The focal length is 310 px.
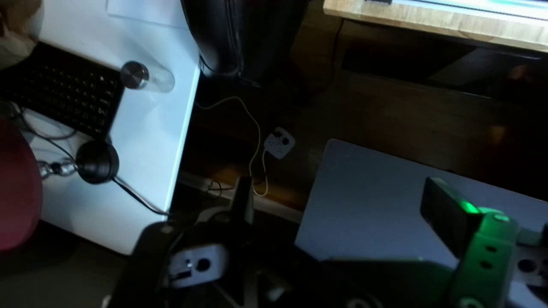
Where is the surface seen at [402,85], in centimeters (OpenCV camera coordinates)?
(45.4, -25.1, 113.0)

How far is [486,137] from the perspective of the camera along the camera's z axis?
1.081 m

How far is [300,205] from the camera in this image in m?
1.251

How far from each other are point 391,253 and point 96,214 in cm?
55.3

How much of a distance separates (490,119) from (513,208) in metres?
0.721

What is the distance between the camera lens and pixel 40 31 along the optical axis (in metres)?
0.595

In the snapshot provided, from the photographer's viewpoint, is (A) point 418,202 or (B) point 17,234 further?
(A) point 418,202

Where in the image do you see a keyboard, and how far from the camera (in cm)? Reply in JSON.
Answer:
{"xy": [64, 90], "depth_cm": 56.8}

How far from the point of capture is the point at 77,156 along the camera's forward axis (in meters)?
0.540

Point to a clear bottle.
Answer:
[150, 79]

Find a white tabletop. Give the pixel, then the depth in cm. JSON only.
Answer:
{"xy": [150, 141], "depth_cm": 56.3}

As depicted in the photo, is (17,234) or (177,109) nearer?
(17,234)

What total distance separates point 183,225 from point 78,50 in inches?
23.93

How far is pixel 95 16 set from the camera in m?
0.563

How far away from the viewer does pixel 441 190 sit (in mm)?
141

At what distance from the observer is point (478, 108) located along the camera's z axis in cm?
108.1

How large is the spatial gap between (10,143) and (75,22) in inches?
11.85

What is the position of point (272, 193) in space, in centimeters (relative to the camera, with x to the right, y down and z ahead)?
(-1.8, 15.7, 127.3)

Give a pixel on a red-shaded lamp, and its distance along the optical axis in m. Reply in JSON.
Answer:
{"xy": [17, 184], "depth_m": 0.392}

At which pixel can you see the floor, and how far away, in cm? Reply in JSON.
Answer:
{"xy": [398, 115], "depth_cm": 114.2}

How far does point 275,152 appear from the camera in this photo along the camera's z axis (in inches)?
48.59

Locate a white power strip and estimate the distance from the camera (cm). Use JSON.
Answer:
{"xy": [280, 143], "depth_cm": 122.7}

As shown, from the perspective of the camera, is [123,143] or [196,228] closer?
[196,228]
